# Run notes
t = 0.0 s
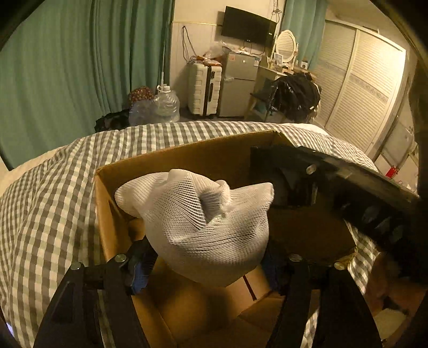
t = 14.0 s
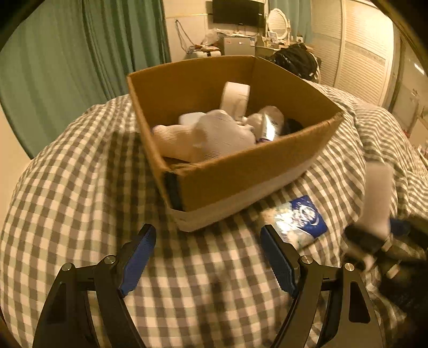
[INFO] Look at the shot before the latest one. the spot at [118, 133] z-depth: 11.8 in
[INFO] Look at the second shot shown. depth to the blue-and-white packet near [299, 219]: 5.9 in
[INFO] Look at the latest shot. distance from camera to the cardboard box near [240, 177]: 4.1 in
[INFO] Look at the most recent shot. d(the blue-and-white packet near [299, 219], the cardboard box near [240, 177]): 3.9 in
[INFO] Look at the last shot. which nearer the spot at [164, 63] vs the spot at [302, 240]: the spot at [302, 240]
